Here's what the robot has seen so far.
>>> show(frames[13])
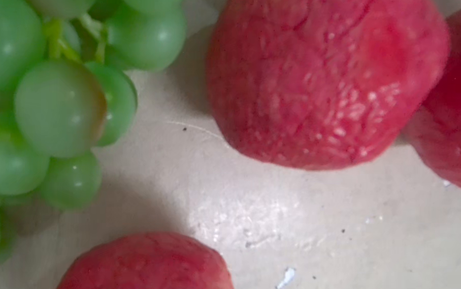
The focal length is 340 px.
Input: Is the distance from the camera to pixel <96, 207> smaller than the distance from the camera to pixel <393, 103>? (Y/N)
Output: N
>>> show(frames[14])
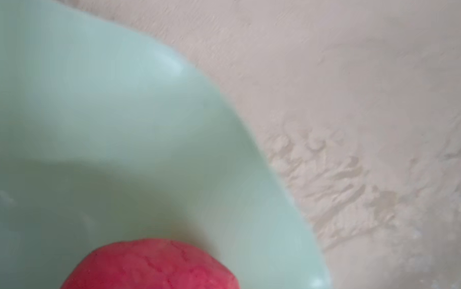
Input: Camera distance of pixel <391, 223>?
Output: 22.2 cm
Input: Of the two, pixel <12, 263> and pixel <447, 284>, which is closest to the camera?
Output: pixel <12, 263>
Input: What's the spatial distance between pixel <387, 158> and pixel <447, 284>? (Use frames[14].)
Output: 7.8 cm
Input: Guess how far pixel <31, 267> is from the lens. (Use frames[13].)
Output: 10.3 cm
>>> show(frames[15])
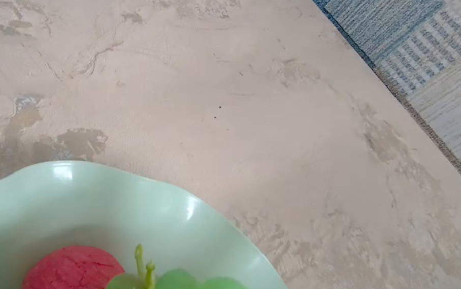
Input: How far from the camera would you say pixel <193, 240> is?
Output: 18.9 cm
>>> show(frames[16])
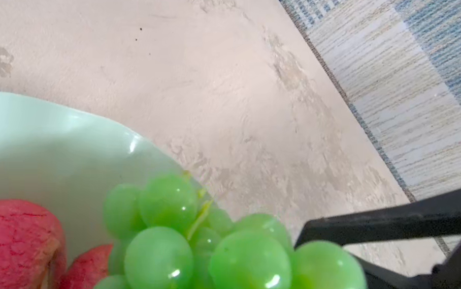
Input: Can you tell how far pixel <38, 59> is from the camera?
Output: 21.2 cm
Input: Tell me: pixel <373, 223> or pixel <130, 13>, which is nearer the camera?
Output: pixel <373, 223>
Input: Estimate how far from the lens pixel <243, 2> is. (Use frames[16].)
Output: 49.1 cm
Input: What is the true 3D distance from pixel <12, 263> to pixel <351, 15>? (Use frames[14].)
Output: 22.2 cm
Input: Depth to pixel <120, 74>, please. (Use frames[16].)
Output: 26.3 cm
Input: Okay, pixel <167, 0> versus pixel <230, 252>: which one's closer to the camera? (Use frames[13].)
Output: pixel <167, 0>
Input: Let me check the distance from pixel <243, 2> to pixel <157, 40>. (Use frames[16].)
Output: 20.7 cm
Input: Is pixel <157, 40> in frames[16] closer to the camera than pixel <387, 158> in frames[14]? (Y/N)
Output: N
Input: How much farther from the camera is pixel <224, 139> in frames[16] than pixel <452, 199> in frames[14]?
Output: 8.0 cm
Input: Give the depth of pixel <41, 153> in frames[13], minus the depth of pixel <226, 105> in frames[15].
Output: -29.7 cm
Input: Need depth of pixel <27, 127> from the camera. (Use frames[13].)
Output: 5.7 cm
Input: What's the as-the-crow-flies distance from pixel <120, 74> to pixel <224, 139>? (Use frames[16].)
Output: 11.3 cm
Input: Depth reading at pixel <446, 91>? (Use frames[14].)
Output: 26.0 cm
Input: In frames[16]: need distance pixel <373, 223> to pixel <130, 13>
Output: 26.1 cm
